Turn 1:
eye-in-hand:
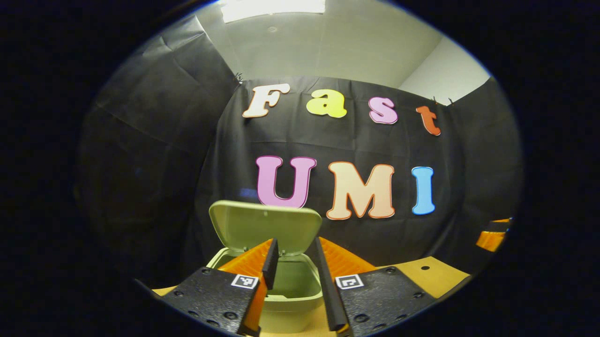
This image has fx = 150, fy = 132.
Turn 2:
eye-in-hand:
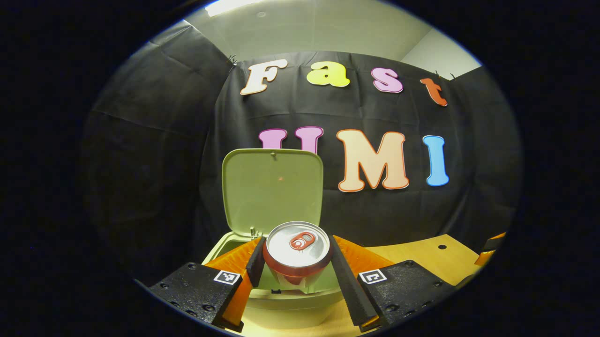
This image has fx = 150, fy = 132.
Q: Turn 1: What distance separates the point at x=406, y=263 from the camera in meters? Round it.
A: 0.48 m
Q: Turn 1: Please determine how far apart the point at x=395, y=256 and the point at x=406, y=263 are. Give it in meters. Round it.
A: 0.10 m
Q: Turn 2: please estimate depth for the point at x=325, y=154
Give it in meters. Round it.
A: 0.63 m
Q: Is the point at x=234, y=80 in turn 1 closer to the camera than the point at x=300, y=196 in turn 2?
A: No
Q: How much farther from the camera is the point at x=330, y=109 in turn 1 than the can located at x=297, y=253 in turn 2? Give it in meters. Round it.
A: 0.64 m
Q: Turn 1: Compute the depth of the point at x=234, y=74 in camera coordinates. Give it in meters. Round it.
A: 0.78 m
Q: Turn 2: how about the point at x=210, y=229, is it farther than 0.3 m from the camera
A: Yes
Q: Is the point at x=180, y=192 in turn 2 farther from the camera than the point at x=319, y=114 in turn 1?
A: No
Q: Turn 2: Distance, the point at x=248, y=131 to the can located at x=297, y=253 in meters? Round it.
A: 0.71 m
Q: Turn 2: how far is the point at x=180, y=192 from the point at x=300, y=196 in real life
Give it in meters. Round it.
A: 0.62 m
